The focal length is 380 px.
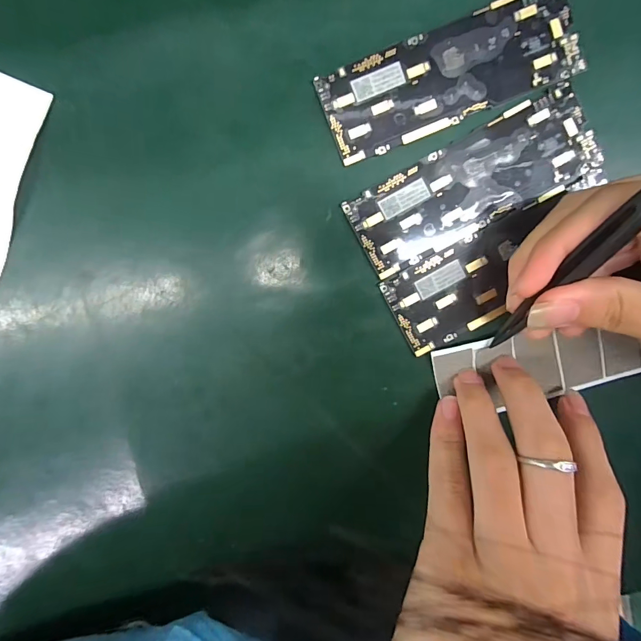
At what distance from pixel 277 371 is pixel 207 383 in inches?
1.52

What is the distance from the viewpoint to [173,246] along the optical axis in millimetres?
197

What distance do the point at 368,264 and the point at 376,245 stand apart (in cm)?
1.1

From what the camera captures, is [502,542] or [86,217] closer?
[502,542]

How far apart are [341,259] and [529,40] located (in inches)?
5.42

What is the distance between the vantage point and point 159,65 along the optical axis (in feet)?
0.58

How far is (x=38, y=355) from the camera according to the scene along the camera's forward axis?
203 mm

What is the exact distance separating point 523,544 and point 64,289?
236mm

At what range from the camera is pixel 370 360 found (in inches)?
8.16

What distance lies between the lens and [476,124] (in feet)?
0.60

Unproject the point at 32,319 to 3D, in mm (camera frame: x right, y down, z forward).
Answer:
(-151, -1, 200)

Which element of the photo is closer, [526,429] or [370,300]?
[526,429]

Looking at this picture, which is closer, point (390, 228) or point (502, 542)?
point (502, 542)

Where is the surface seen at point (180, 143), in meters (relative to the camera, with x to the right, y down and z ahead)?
(-0.071, -0.090, 0.187)

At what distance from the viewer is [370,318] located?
0.20 m

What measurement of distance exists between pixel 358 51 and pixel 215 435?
212mm

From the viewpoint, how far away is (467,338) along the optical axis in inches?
7.89

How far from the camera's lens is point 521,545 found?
0.15 metres

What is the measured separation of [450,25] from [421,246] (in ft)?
0.34

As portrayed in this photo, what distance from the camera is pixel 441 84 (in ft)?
0.58

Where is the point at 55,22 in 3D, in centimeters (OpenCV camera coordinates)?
(-12.3, -13.8, 16.7)
